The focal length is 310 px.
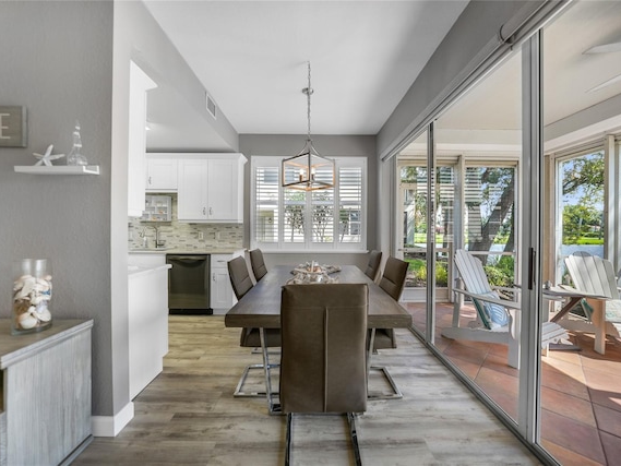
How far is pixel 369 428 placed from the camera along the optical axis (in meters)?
1.94

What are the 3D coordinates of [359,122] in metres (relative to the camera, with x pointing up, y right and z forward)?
(1.65, 0.74, 4.71)

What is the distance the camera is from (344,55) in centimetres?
284

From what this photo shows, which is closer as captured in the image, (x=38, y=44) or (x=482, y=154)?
(x=38, y=44)

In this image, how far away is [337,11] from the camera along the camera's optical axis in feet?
7.48

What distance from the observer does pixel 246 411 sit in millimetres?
2120

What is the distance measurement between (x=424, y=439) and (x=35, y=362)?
207 centimetres

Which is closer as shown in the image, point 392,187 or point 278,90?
point 278,90

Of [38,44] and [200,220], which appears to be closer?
[38,44]

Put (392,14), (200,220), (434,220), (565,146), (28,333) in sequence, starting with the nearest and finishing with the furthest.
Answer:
(28,333) < (565,146) < (392,14) < (434,220) < (200,220)

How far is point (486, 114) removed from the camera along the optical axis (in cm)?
379

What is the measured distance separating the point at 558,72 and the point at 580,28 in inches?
12.5

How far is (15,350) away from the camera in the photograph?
1370mm

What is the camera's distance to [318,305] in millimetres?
1522

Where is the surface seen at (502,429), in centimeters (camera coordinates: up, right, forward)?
(-121, 118, 194)

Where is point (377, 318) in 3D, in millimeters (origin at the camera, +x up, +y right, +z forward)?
(-465, 364, 1720)

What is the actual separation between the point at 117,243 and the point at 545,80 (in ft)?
8.55

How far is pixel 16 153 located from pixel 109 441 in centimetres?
176

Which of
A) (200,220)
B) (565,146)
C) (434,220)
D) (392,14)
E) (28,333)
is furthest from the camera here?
(200,220)

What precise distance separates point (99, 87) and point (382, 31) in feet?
6.77

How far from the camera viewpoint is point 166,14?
2.32m

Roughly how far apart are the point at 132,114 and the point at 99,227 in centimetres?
83

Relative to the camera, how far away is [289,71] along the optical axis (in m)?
3.15
